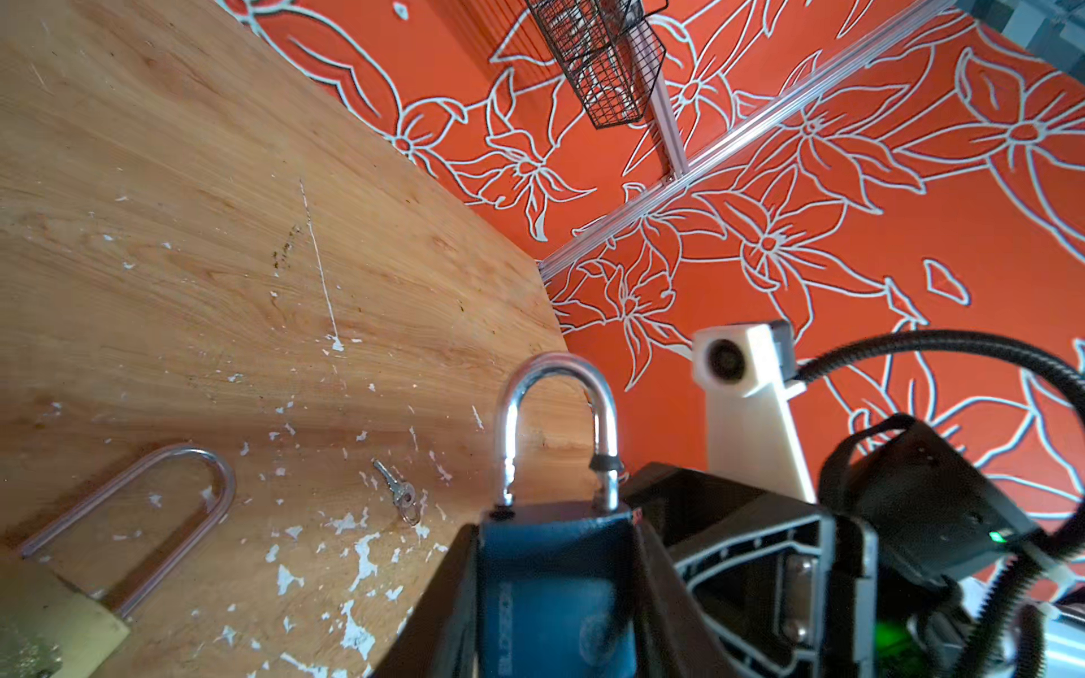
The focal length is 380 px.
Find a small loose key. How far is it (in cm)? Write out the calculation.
Position in the image: (399, 493)
Edge pixels: (389, 469), (418, 523)
Span in pixels = sqrt((418 - 389)**2 + (523 - 469)**2) = 61 px
Physical span ~ 4.7 cm
Distance = focal length * physical span / span in pixels = 380 * 4.7 / 61 = 29.3 cm
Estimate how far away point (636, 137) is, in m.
0.769
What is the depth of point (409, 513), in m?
0.305
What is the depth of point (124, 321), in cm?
20.9
